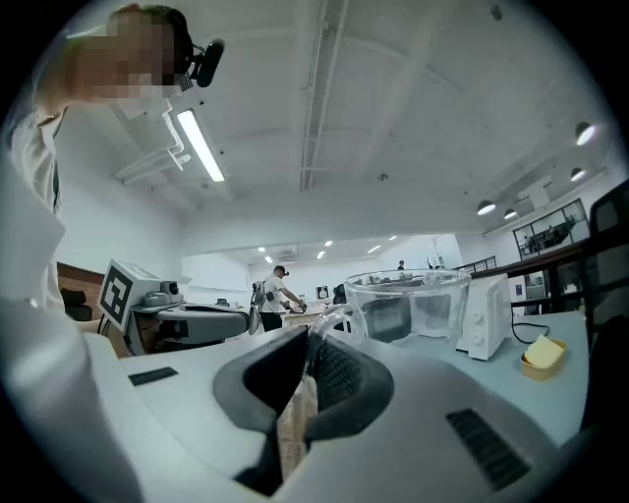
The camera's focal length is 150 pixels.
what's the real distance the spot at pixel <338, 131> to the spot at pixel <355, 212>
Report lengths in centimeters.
176.1 centimeters.
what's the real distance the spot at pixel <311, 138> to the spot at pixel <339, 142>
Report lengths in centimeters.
62.6 centimeters.
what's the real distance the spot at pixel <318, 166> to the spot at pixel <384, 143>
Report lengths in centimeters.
141.2 centimeters.
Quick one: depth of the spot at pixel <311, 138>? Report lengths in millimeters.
2058 millimeters.
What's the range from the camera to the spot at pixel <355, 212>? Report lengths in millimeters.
3326 millimeters.
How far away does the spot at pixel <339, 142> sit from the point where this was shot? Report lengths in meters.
2.362 meters.
